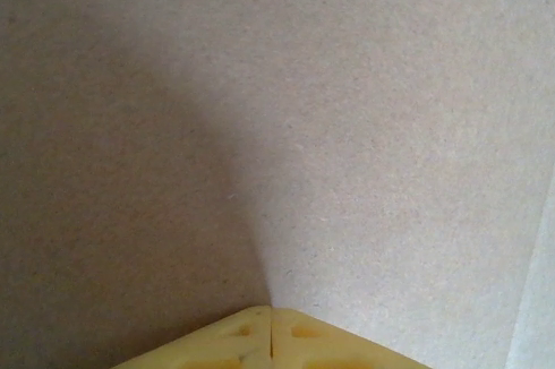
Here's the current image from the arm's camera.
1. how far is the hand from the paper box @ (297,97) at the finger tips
About 0.049 m straight-line.
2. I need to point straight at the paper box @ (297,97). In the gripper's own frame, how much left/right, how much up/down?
You'd move 0.006 m right and 0.046 m up.
